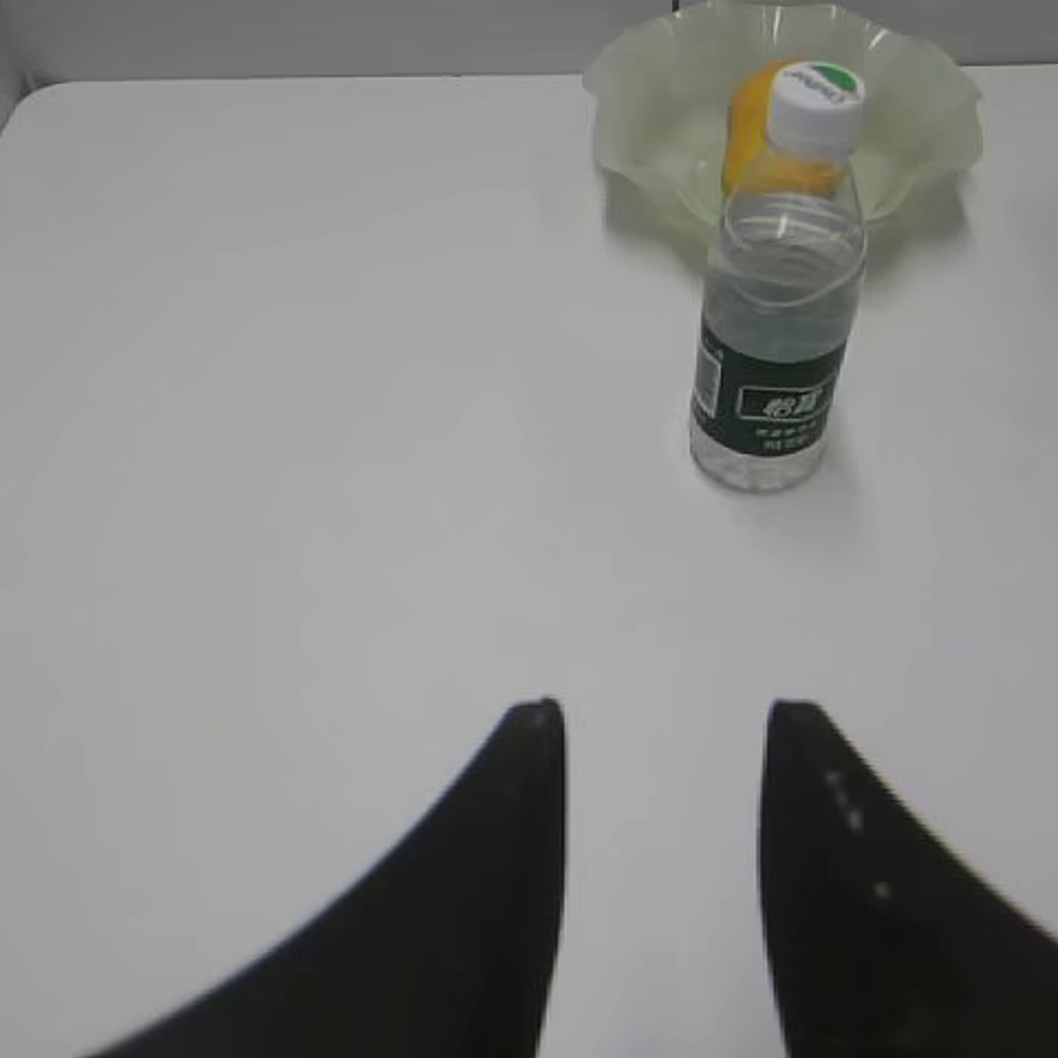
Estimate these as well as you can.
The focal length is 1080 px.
which way would the bottle have to go, left or right, to be in the middle of the frame horizontally?
[A] left
[B] right
Answer:
A
With the gripper fingers opening to 7.7 cm, is the bottle narrow enough to fit between them?
[A] Yes
[B] No
Answer:
A
